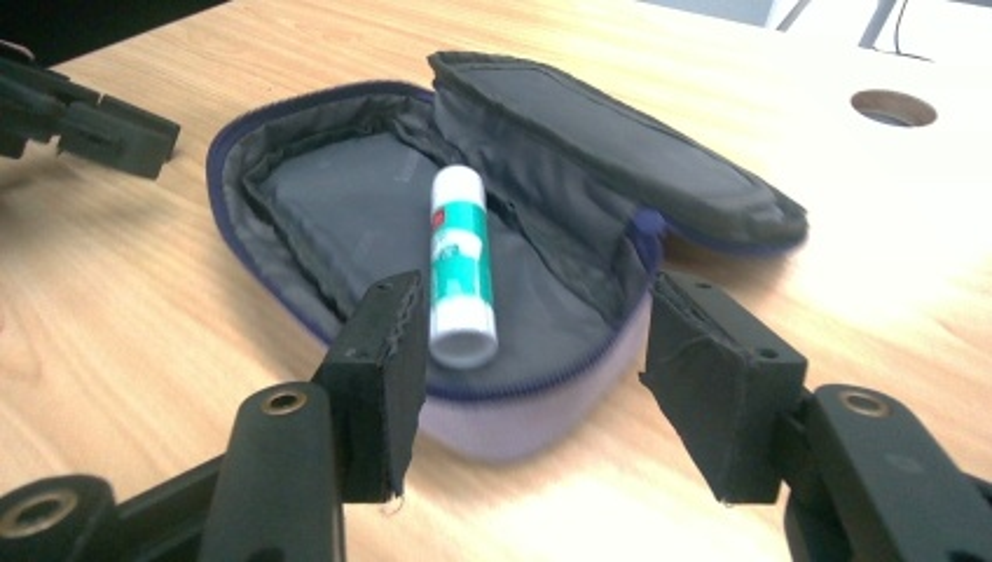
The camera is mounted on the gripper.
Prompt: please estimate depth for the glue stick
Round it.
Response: 20 cm

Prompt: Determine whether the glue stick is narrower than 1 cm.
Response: No

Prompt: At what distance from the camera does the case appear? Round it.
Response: 25 cm

